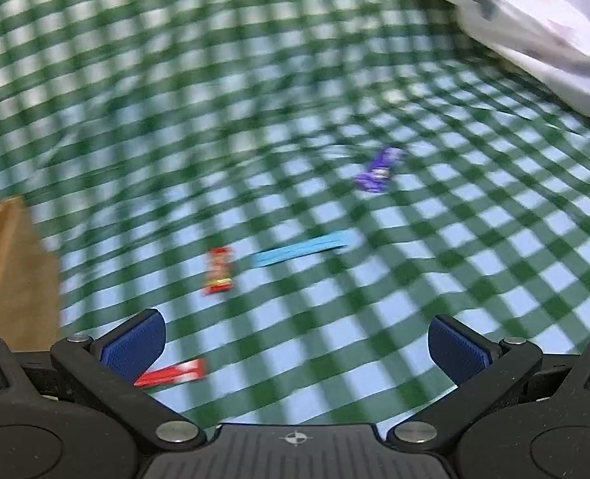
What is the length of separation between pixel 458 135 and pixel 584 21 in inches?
15.88

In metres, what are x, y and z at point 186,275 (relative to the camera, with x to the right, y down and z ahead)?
(-0.129, 0.043, 0.469)

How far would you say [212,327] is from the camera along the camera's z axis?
404 mm

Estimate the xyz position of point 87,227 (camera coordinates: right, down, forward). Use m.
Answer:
(-0.314, -0.016, 0.558)

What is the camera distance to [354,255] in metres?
0.436

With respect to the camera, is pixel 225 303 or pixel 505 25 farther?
pixel 505 25

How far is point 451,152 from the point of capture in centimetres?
54.6

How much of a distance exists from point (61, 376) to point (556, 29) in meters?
0.810

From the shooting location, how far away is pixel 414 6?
0.691 metres

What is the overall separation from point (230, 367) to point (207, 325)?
0.205 feet

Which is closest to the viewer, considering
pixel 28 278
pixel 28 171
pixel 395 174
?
pixel 28 278

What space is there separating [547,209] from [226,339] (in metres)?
0.397

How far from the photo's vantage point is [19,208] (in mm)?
435

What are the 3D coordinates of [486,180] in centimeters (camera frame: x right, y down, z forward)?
(25.2, -7.5, 48.7)

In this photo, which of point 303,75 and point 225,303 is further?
point 303,75

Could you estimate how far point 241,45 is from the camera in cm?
61.2

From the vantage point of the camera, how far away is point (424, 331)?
346mm

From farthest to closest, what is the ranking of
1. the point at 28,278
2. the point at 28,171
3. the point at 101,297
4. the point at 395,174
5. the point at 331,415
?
1. the point at 28,171
2. the point at 395,174
3. the point at 101,297
4. the point at 28,278
5. the point at 331,415

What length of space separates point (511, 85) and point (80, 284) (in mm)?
808

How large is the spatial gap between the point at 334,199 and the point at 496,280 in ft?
0.751

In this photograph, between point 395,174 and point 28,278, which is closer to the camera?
point 28,278

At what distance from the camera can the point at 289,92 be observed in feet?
2.108

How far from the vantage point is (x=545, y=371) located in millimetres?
76
